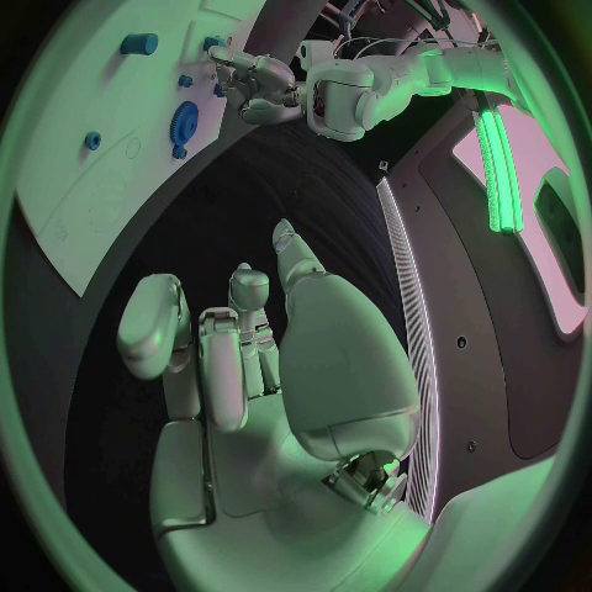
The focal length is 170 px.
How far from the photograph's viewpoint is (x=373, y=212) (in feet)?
6.443

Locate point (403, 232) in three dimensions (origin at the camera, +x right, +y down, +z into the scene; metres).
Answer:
(1.461, -0.665, 1.815)

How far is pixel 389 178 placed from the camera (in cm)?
257.1

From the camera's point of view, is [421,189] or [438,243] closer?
[438,243]

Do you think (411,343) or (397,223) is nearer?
(411,343)

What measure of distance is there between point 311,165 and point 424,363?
173.8 centimetres

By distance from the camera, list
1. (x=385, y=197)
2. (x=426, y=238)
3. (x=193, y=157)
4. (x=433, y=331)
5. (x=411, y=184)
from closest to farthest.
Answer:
1. (x=193, y=157)
2. (x=433, y=331)
3. (x=426, y=238)
4. (x=411, y=184)
5. (x=385, y=197)

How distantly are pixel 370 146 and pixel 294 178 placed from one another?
241.9 centimetres

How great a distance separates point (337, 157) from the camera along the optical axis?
205.9 cm

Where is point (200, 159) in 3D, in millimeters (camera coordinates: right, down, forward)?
(-215, -259, 309)

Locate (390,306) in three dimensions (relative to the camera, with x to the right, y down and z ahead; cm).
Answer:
(86.6, 7.1, 130.7)

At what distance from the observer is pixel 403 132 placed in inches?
80.81

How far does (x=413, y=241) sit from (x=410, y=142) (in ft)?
6.503

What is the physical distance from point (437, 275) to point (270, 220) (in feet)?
5.160

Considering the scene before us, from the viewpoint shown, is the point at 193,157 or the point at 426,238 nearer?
the point at 193,157

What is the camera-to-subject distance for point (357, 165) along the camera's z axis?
2.553m

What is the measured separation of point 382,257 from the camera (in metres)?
1.591

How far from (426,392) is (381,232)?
155.0 cm

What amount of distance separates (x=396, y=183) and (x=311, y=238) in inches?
99.26

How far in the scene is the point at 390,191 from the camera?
7.906 ft

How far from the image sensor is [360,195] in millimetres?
1935

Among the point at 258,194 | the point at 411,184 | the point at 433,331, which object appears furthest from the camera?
the point at 411,184

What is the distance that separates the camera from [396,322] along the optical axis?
1288 millimetres
